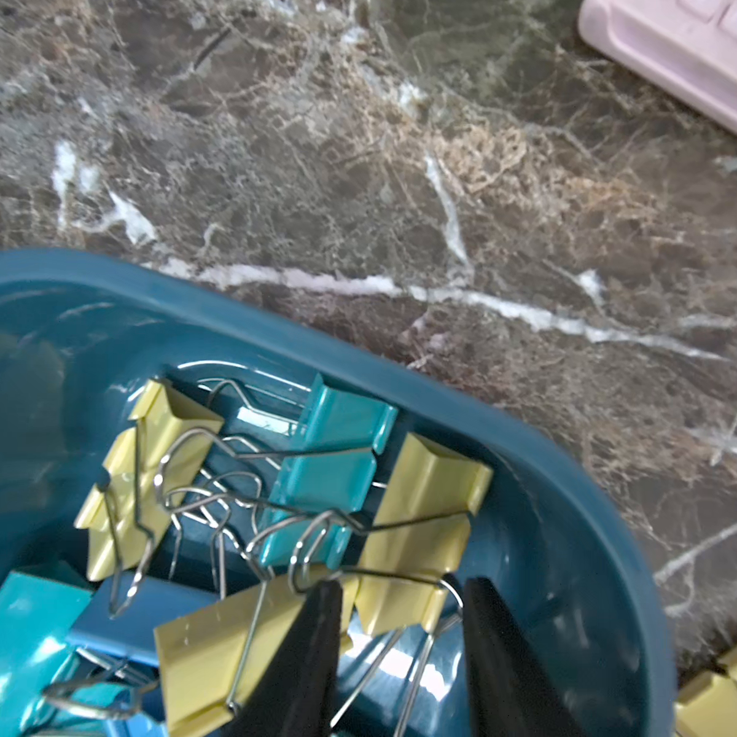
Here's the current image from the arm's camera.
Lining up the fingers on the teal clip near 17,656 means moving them 11 cm to the left and 3 cm down.
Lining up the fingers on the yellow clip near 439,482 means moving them 1 cm to the right and 1 cm up.
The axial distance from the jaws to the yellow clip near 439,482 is 3 cm.
